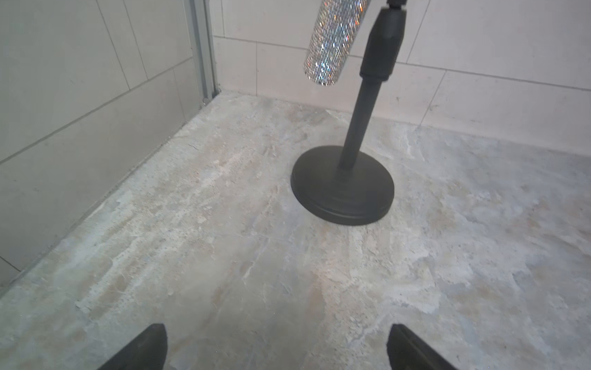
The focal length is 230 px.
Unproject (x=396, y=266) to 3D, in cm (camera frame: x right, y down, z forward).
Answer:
(8.6, 6.7, 20.7)

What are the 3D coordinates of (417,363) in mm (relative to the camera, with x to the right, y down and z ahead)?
(38, 52, 73)

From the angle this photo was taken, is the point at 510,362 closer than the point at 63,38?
Yes

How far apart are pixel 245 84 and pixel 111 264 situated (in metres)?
0.371

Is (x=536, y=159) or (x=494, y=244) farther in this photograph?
(x=536, y=159)

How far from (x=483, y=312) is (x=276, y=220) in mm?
179

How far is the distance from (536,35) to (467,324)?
37.1cm

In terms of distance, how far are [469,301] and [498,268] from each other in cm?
5.2

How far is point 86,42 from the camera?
0.766ft

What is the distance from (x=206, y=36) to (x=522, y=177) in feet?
1.677

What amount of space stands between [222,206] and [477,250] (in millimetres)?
250

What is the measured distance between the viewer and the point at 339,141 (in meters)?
0.349

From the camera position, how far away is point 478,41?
0.357m

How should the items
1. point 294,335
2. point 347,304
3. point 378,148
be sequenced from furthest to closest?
point 378,148 > point 347,304 > point 294,335

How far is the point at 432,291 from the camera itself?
194mm

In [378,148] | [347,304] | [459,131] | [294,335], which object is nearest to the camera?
[294,335]

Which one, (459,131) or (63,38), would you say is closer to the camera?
(63,38)

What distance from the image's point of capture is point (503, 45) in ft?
1.166

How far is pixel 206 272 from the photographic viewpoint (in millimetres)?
180

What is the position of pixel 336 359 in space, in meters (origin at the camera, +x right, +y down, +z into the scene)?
(0.027, 0.107, 0.149)

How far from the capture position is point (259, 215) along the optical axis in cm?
23.2

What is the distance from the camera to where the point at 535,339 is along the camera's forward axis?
17.7cm

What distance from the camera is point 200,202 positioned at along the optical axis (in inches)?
9.21
